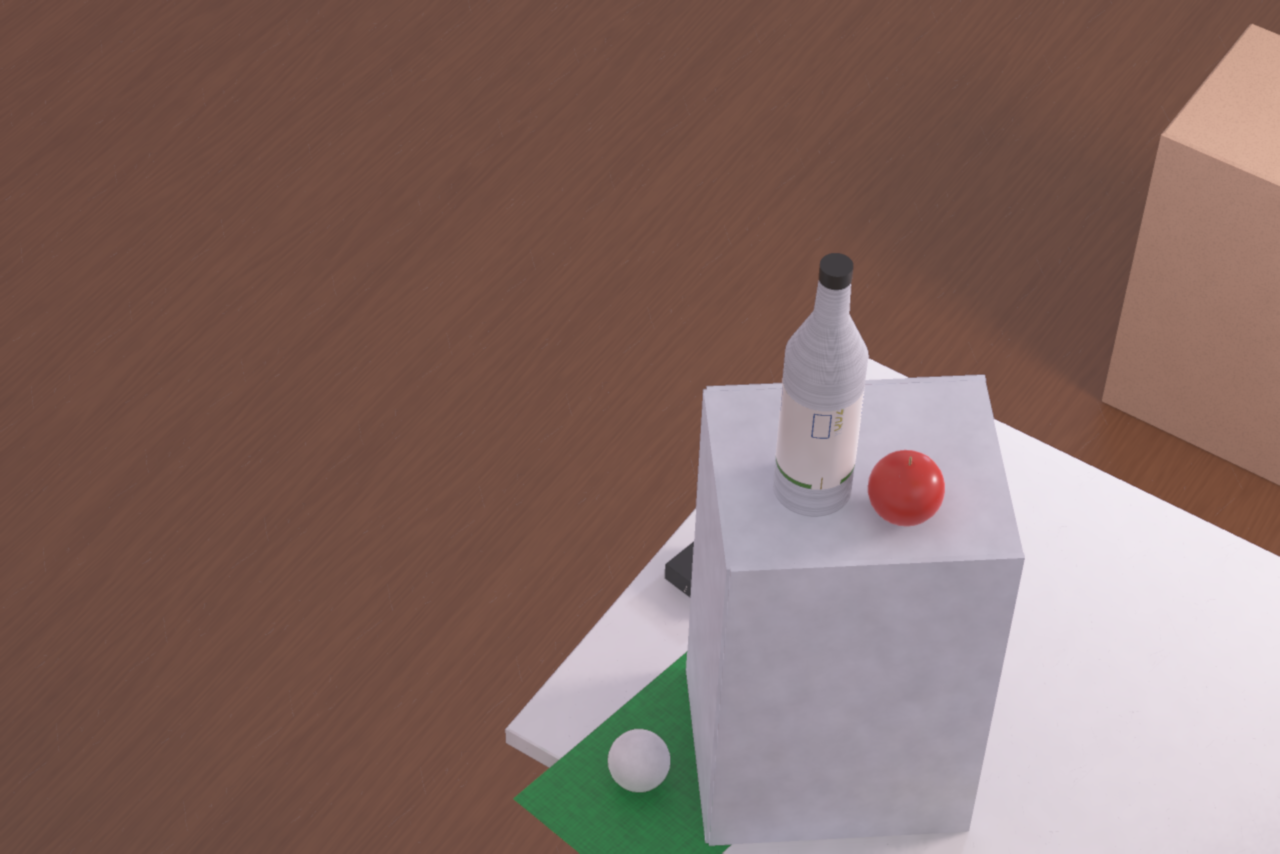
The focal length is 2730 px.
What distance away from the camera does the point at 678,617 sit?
3.11 m

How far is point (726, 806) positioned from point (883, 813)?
6.72 inches

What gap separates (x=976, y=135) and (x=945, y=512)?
2439 mm

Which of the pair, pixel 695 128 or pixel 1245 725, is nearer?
pixel 1245 725

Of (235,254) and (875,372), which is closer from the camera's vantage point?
(875,372)

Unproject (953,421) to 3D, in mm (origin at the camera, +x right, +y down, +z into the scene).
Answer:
(309, -5, 2698)

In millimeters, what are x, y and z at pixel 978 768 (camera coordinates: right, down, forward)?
(352, 355, 2841)

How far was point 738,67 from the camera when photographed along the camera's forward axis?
5.07 metres

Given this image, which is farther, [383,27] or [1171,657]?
[383,27]

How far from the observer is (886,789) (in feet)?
9.37

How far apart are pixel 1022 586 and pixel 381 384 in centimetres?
163.2

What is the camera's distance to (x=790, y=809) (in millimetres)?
2870

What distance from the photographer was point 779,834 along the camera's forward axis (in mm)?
2904

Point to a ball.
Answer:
(639, 760)

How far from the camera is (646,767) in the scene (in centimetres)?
290.8

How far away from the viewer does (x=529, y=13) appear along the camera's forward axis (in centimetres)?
515.6

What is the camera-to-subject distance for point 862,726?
108.98 inches

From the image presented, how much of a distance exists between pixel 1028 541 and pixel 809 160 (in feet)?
5.95
